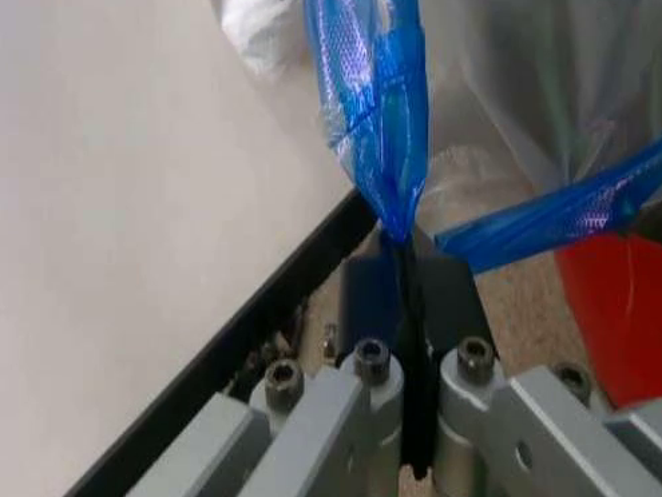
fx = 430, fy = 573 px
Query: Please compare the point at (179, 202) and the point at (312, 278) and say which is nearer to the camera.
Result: The point at (179, 202)
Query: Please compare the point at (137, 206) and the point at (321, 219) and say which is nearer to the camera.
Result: The point at (137, 206)
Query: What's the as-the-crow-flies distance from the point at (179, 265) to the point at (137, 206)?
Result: 2.5 inches
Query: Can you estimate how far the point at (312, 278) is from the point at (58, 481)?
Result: 13.0 inches
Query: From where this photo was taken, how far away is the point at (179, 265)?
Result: 18.8 inches
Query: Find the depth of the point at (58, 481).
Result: 19.8 inches
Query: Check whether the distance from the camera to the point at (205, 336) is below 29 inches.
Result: Yes
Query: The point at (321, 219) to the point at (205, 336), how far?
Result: 6.7 inches
